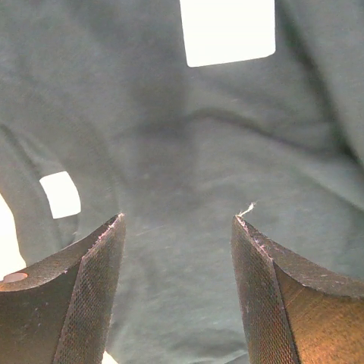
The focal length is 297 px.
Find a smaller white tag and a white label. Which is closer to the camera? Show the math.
Smaller white tag: pixel (62, 193), depth ≈ 20.8 cm
White label: pixel (227, 31), depth ≈ 17.0 cm
Depths: 17.0 < 20.8
Closer: white label
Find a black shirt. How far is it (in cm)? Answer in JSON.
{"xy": [182, 151], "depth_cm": 19.8}
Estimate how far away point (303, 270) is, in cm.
8.4
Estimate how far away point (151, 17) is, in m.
0.167
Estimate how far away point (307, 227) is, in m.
0.221
